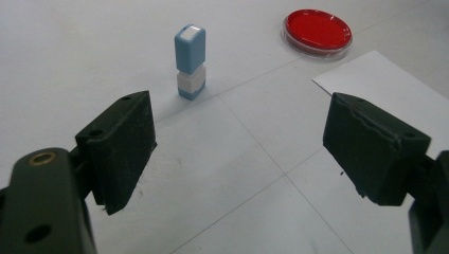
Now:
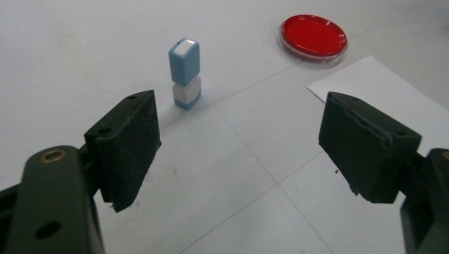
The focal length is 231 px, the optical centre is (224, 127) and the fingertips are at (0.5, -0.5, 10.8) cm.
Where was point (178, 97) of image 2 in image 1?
[182, 87]
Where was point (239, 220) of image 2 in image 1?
[247, 210]
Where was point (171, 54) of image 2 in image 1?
[176, 40]
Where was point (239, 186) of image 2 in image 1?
[246, 176]
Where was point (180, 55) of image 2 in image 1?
[186, 40]
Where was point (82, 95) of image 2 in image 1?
[83, 85]
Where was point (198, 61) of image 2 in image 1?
[204, 49]
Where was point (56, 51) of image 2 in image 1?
[58, 41]
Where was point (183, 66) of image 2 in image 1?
[188, 52]
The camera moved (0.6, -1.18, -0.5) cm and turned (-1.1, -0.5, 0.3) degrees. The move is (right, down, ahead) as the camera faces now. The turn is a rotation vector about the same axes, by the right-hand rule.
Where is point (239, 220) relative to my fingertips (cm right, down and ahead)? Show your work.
Match in image 1: (247, 210)
Lens distortion: small
Corrected for the turn = (247, 210) rotated by (1.1, 0.5, -0.3) degrees = (249, 205)
Shift in y = 205 - 220 = -15 px
Pixels from centre = 205 - 127 = 78 px
Depth = (focal length × move down - pixels from centre × move ahead) / shift = (231 × (-1.18) - 78 × (-0.5)) / (-15) = (-272.58 - (-39)) / (-15) = -233.58 / (-15) = 15.6 cm
Right of the camera = (x - centre x) × depth / focal length = (239 - 224) × 15.6 / 231 = 1.0 cm
Down from the camera = (y - centre y) × depth / focal length = (220 - 127) × 15.6 / 231 = 6.3 cm
From the fingertips = (right, down, depth) - fingertips = (1.0, 6.3, 15.6) - (0.5, -0.5, 10.8) = (0.5, 6.8, 4.8) cm
Between the fingers? no
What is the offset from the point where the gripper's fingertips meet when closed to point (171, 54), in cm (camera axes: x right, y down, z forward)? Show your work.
Match in image 1: (176, 40)
Lens distortion: small
Corrected for the turn = (176, 40) rotated by (1.1, 0.5, -0.3) degrees = (177, 35)
Shift in y = 35 - 54 = -19 px
Pixels from centre = 35 - 127 = -92 px
Depth = (focal length × move down - pixels from centre × move ahead) / shift = (231 × (-1.18) - (-92) × (-0.5)) / (-19) = (-272.58 - 46) / (-19) = -318.58 / (-19) = 16.8 cm
Right of the camera = (x - centre x) × depth / focal length = (171 - 224) × 16.8 / 231 = -3.9 cm
Down from the camera = (y - centre y) × depth / focal length = (54 - 127) × 16.8 / 231 = -5.3 cm
From the fingertips = (right, down, depth) - fingertips = (-3.9, -5.3, 16.8) - (0.5, -0.5, 10.8) = (-4.4, -4.8, 6.0) cm
Between the fingers? no
